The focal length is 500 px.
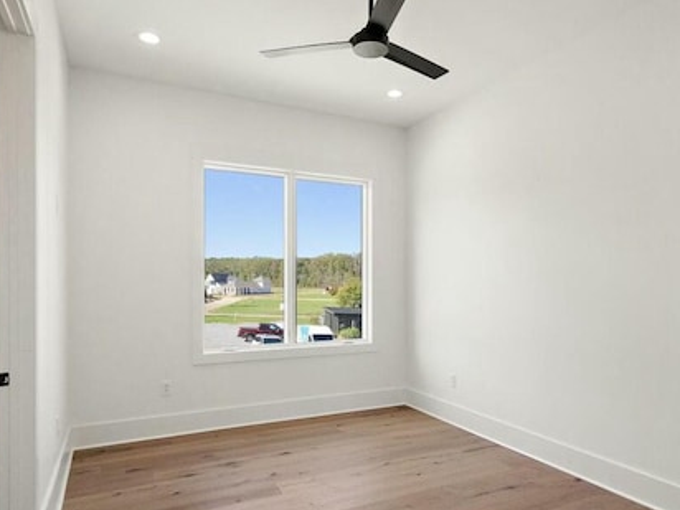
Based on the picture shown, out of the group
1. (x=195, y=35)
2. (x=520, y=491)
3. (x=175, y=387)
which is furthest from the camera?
(x=175, y=387)

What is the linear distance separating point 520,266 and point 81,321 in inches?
130

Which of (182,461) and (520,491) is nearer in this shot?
(520,491)

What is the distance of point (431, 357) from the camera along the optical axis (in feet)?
15.2

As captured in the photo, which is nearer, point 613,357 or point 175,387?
point 613,357

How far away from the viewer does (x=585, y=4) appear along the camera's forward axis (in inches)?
112

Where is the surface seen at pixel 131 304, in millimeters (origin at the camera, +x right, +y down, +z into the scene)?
(-1603, 395, 3963)

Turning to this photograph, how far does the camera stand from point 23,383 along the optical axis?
81.5 inches

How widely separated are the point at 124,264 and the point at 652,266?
3654mm

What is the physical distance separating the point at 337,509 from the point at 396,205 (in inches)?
122

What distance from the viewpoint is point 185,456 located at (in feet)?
11.6

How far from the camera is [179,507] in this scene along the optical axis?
2.74 meters

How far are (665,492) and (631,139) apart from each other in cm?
201

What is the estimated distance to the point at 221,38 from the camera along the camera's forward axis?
134 inches

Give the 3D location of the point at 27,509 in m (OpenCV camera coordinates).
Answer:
(-1.25, 1.03, 2.05)

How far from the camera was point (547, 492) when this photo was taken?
281 cm

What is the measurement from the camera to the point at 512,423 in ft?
11.9

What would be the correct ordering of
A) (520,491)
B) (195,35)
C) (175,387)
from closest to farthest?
(520,491) → (195,35) → (175,387)

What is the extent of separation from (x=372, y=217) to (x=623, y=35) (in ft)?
8.58

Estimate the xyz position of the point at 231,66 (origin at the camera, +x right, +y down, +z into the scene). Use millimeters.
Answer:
(-780, -1377, 3815)

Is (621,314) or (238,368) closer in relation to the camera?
(621,314)

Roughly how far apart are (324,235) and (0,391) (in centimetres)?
318

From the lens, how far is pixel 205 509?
2.71m
